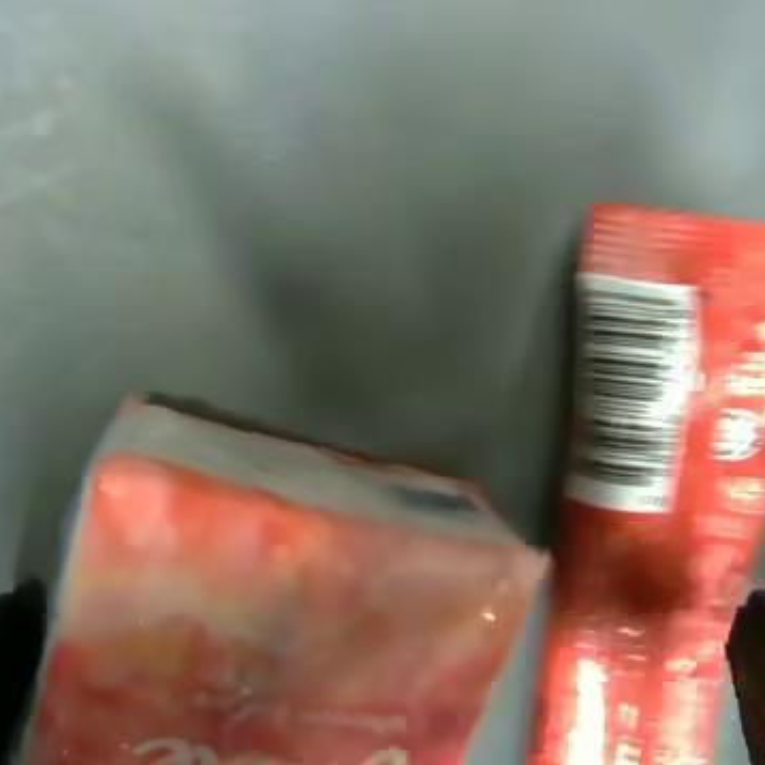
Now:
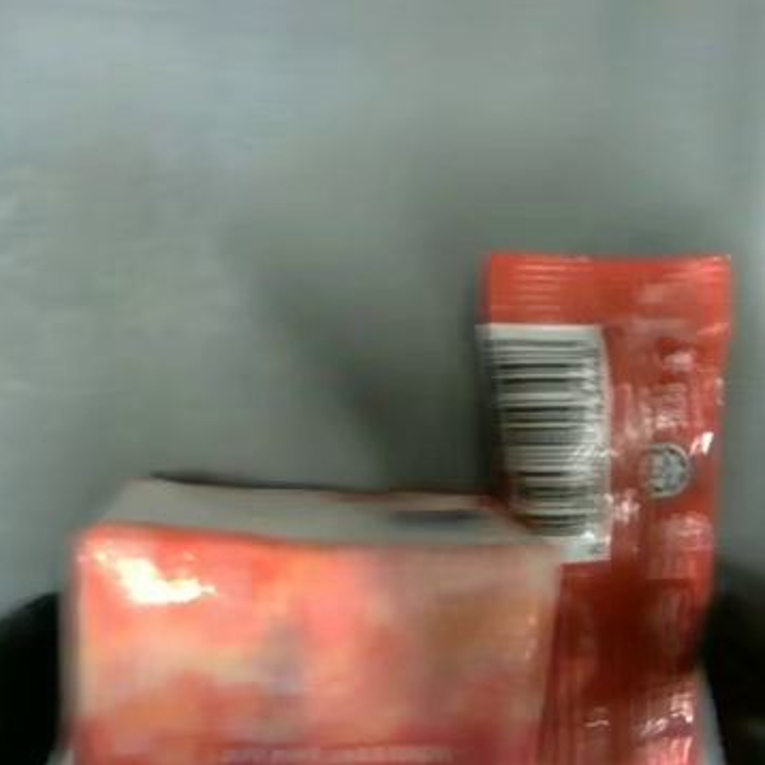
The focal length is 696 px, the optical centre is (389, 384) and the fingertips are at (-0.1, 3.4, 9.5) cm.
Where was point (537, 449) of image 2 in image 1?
[616, 401]
